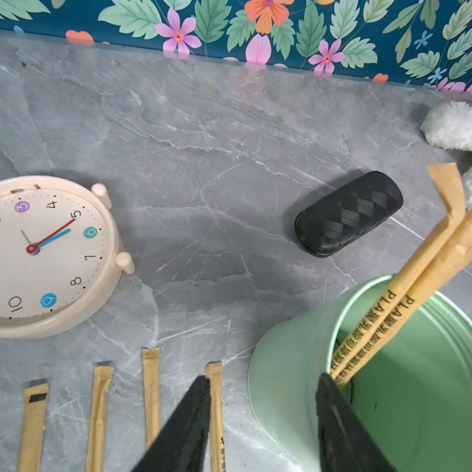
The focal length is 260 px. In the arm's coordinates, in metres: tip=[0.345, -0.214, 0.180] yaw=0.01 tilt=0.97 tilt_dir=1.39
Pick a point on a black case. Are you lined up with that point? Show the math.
Black case: pixel (360, 205)
Going straight down, the gripper lands at: (218, 384)
Gap right in the image ≈ 0.146 m
Gap up in the image ≈ 0.174 m
Image right, in the arm's axes = (cos(yaw), sin(yaw)) = (cos(0.01), sin(0.01)) = (1.000, 0.010)
Image up, in the arm's axes = (-sin(yaw), cos(yaw)) = (-0.010, 1.000)
Move = gap right × image right + gap up × image up = 0.146 × (1.000, 0.010) + 0.174 × (-0.010, 1.000) = (0.144, 0.175) m
New position = tip + move = (0.345, -0.214) + (0.144, 0.175) = (0.489, -0.039) m
Distance to move = √(0.144² + 0.175²) = 0.227 m
Lined up (within 0.02 m)? 0.227 ≥ 0.02, so no
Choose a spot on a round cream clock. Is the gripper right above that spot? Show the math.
Round cream clock: pixel (24, 262)
Going straight down, the gripper lands at: (218, 384)
Gap right in the image ≈ -0.161 m
Gap up in the image ≈ 0.081 m
Image right, in the arm's axes = (cos(yaw), sin(yaw)) = (cos(0.01), sin(0.01)) = (1.000, 0.010)
Image up, in the arm's axes = (-sin(yaw), cos(yaw)) = (-0.010, 1.000)
Move = gap right × image right + gap up × image up = -0.161 × (1.000, 0.010) + 0.081 × (-0.010, 1.000) = (-0.162, 0.079) m
New position = tip + move = (0.345, -0.214) + (-0.162, 0.079) = (0.183, -0.135) m
Distance to move = √((-0.162)² + 0.079²) = 0.180 m
Lined up (within 0.02 m)? 0.180 ≥ 0.02, so no
